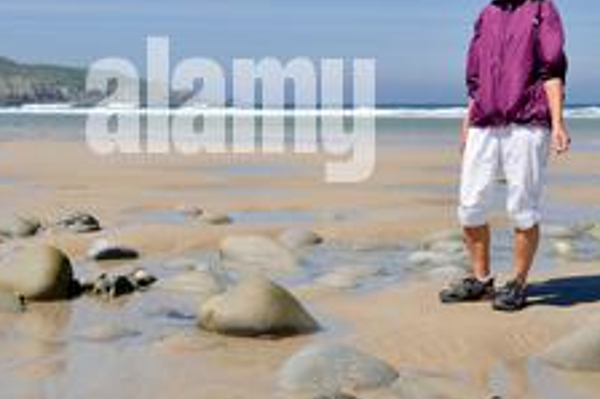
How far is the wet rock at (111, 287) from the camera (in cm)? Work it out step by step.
Edge pixels: (84, 285), (139, 287)
Actual span: about 37.8 cm
Span in the image = sqrt((139 - 84)^2 + (287 - 285)^2) = 55 px
Focal length: about 1070 px
Distance = focal length * actual span / span in the image = 1070 * 37.8 / 55 = 735.4 cm
